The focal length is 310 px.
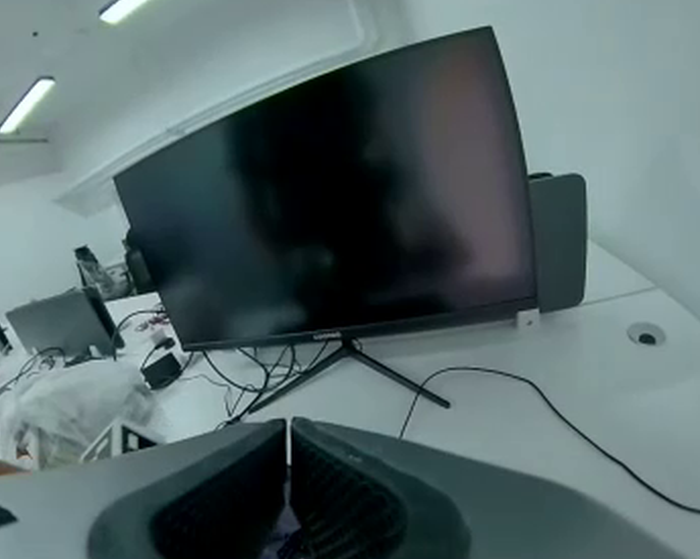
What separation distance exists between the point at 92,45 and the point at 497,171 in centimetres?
400.4

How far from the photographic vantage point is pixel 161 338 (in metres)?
0.73

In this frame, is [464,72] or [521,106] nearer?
[464,72]

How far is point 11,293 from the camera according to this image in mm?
2271

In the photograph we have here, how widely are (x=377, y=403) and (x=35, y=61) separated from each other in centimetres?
411.3

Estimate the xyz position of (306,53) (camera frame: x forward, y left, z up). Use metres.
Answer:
(2.364, 0.326, 2.037)

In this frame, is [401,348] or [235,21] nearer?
[401,348]

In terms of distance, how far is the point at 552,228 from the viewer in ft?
1.54

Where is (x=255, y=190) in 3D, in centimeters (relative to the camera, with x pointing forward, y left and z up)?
(40.1, 12.9, 12.5)

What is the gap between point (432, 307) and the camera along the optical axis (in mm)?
434

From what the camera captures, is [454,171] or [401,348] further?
[401,348]

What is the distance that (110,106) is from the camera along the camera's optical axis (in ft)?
8.51

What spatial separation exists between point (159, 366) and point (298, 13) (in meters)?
3.08

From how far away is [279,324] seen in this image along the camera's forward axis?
480mm

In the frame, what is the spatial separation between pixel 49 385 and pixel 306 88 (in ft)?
2.09

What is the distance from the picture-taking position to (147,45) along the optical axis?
2.31 metres

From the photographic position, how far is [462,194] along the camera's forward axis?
1.220 ft

